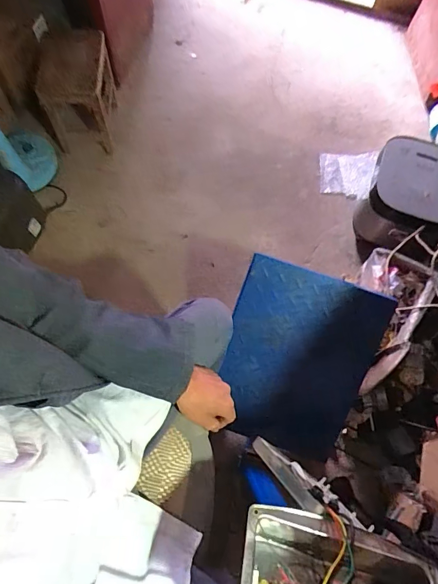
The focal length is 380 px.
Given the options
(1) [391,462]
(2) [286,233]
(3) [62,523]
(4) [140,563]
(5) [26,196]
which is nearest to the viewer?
(3) [62,523]

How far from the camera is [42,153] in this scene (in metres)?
1.229

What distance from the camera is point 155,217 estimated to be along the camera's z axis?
125.8cm

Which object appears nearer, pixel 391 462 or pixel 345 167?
pixel 391 462

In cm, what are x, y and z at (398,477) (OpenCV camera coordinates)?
(46.6, 48.0, 98.5)

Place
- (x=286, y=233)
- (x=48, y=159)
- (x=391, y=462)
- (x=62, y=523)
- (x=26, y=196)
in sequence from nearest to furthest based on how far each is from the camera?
(x=62, y=523) → (x=391, y=462) → (x=26, y=196) → (x=48, y=159) → (x=286, y=233)

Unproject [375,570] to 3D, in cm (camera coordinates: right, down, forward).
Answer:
(19.6, 34.9, 47.6)

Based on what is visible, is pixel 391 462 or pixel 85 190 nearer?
pixel 391 462

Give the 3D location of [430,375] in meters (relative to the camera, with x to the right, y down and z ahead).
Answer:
(0.573, 0.225, 1.029)

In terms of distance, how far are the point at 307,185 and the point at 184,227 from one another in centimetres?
48.3

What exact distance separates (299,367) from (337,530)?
0.467 meters

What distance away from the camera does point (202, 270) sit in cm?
120.5

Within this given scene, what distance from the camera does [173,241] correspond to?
1.224 meters

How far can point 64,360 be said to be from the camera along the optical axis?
0.389m

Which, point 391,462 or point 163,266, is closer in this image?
point 391,462

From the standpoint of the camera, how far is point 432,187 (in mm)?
1087

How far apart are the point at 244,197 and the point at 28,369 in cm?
115.3

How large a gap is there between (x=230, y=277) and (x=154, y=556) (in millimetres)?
827

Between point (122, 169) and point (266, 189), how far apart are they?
0.507 meters

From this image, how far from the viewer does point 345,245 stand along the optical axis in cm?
127.4

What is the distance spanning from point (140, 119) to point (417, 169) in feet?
3.107

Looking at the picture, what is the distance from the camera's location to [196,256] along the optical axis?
48.05 inches

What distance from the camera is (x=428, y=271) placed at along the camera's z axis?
108.3 cm
